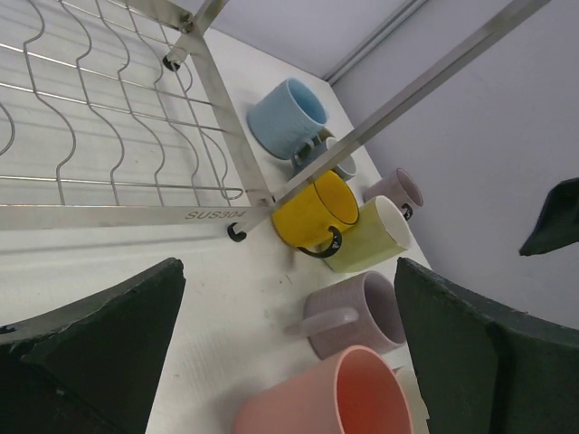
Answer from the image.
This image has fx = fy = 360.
Along the image's vertical axis, the pale green cup @ (381, 235) is displaced from the grey-blue cup @ (290, 115) in this direction: down.
camera-frame move from the pale green cup @ (381, 235) to the pink mug @ (350, 393): 65 mm to the left, 125 mm down and 157 mm back
Pushing the grey-blue cup @ (290, 115) to the pink mug moves it, in depth from the camera, closer
Horizontal move in the image needed to bring the grey-blue cup @ (290, 115) to the pale green cup @ (381, 235): right.
